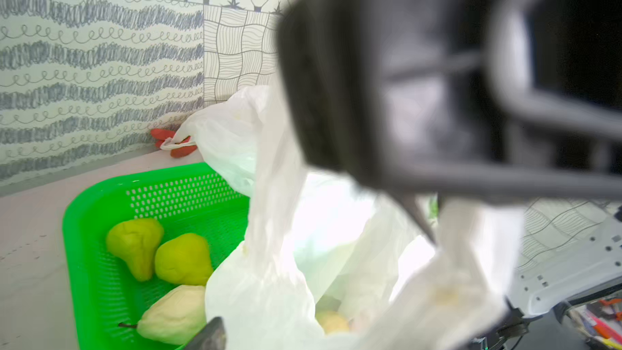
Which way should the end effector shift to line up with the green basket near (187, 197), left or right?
left
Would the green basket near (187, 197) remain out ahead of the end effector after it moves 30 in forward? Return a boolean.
false
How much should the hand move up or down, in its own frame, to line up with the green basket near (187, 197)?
down 3.8 in
